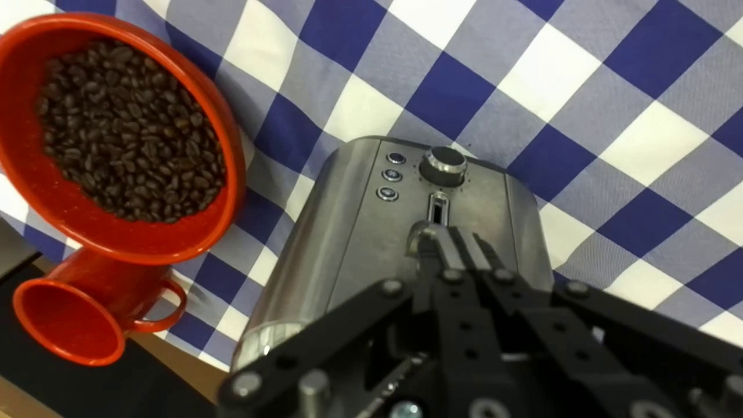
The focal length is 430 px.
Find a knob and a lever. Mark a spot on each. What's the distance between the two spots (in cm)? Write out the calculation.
Knob: at (444, 167), depth: about 24.1 cm
Lever: at (439, 208), depth: about 23.0 cm
Offset across the image: about 2.4 cm
Depth offset = 24.1 - 23.0 = 1.1 cm
Total distance = sqrt(offset across the image^2 + depth offset^2) = sqrt(2.4^2 + 1.1^2) = 2.6 cm
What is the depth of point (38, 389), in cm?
61.7
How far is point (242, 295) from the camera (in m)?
0.401
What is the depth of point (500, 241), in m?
0.223
